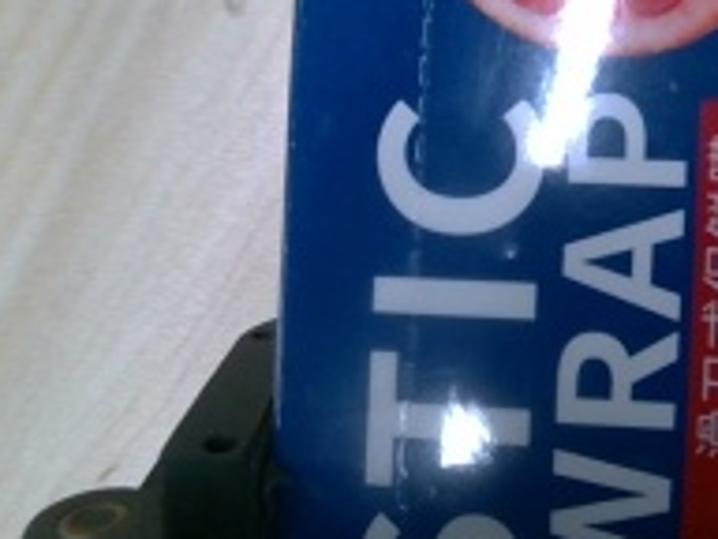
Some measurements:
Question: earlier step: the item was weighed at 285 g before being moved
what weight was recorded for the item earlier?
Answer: 285 g

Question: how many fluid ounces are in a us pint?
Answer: there are 16 us fluid ounces in a us pint.

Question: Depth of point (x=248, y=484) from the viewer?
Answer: 0.072 m

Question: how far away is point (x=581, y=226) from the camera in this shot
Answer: 0.073 m

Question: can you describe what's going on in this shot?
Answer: a glossy blue box with big whitish letters reading "stic" and "wrap" fills the right side, with bright glare on it and a red strip with white characters along the edge. a black piece that looks like part of the gripper sits at the lower left, next to the box. behind them is a pale wood-look surface.

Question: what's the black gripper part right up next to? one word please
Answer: box

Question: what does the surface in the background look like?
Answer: pale, light wood grain

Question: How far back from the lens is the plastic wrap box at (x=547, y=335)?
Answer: 0.073 m

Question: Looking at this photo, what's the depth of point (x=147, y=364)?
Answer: 0.131 m

